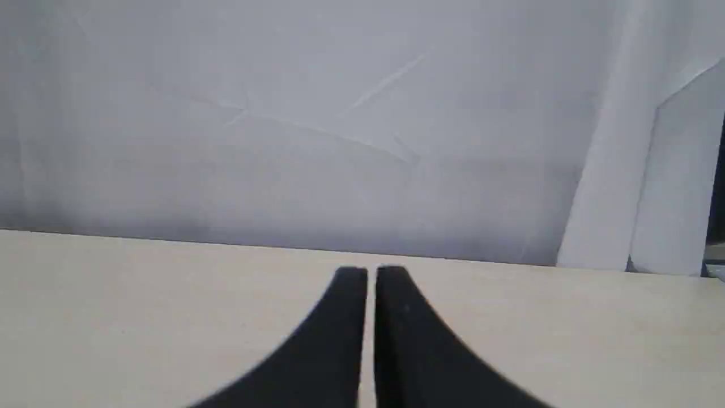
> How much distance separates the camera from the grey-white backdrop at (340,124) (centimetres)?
It's roughly 72.1 centimetres from the lens.
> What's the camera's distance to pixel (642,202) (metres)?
Estimated at 0.699 metres.
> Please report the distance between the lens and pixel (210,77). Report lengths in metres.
The camera is 0.708 metres from pixel (210,77).
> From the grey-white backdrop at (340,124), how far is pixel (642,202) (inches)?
~16.9 inches
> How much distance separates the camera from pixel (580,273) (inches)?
Looks like 27.8 inches.
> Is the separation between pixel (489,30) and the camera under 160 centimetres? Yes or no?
yes
